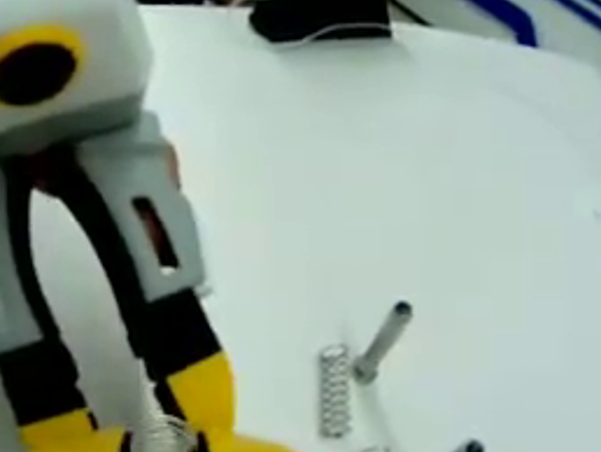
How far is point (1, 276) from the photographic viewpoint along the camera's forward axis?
122 millimetres

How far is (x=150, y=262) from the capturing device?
142 mm

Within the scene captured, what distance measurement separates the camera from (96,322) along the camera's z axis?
9.88 inches

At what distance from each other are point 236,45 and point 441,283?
15.34 inches

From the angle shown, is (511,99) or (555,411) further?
(511,99)

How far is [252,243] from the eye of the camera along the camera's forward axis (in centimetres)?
32.6

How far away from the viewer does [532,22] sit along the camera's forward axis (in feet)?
8.081

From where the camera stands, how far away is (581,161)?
0.563m

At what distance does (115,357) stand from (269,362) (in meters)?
0.083

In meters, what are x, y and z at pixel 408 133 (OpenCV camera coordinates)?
(0.114, -0.091, 0.489)

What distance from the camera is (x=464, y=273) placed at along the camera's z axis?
1.161 ft

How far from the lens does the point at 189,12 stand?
63.4 cm

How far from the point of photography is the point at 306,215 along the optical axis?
1.184 ft

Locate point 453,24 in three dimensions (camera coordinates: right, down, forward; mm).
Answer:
(1157, -1374, 3176)

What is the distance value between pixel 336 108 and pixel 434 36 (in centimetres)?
40.5

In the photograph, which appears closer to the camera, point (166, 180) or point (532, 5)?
point (166, 180)

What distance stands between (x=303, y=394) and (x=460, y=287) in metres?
0.151

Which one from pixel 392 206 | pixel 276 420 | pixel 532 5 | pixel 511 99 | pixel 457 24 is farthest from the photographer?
pixel 457 24

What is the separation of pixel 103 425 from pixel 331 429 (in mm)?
114

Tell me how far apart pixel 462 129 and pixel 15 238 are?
1.634ft

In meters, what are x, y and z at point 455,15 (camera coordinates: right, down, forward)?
(1.170, -1.425, 3.125)

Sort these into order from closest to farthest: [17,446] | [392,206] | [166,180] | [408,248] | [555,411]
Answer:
[166,180] → [17,446] → [555,411] → [408,248] → [392,206]

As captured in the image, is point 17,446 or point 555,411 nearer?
point 17,446
